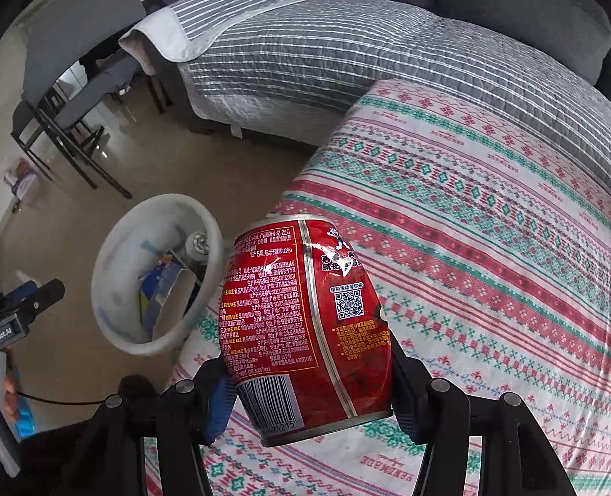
Input: I wonder if the surface at 355,136 is further away from the camera than the surface at 503,243. (yes/no)
Output: yes
Input: Checking: how far is the surface at 358,484 from the surface at 355,136? Round it. Spell it out.
Output: thirty-one centimetres
Input: Estimate the distance between the camera and the surface at 371,346. Round it. Spell it out.
Output: eight centimetres
Input: Please give distance of the surface at 503,243 from the surface at 310,84. Round it. Spell it out.
Output: forty-one centimetres
Input: Does the surface at 434,384 appear closer to the camera than the surface at 453,232 in this picture? (yes/no)
Output: yes
Input: For this image, determine the depth of the surface at 310,84. Round it. Spell it out.
Output: forty-one centimetres
Input: What's the length of the vector from the surface at 371,346 to the surface at 453,232? Round it. Spell it out.
Output: fifteen centimetres
Input: Work out how far the surface at 358,484 is from the camera's viewpoint. Round it. Spell it out.
Output: eleven centimetres
